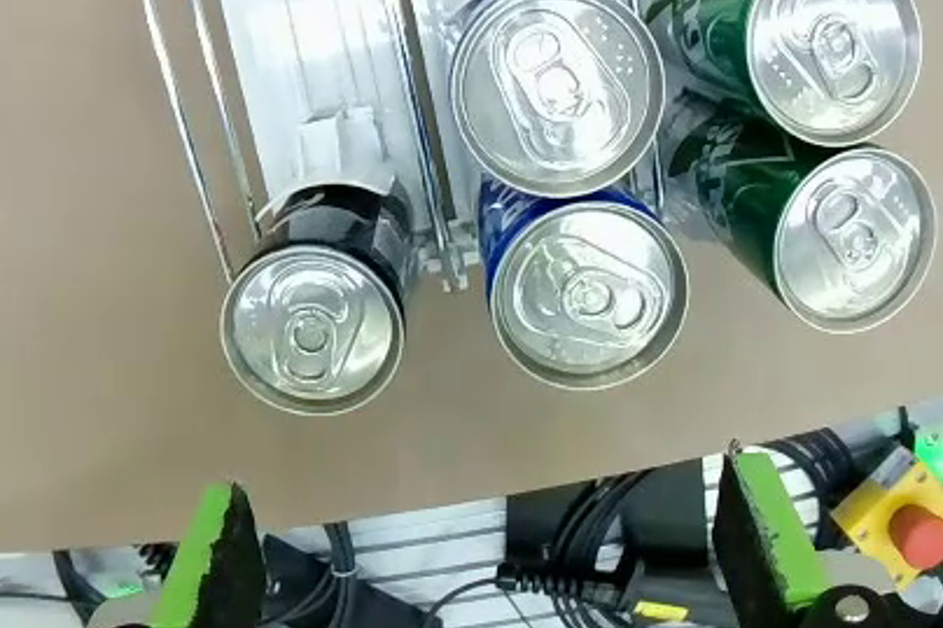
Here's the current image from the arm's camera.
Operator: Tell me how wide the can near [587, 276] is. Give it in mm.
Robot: 52 millimetres
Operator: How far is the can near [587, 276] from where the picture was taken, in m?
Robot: 0.209 metres
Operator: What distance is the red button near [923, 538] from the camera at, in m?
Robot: 0.456 metres
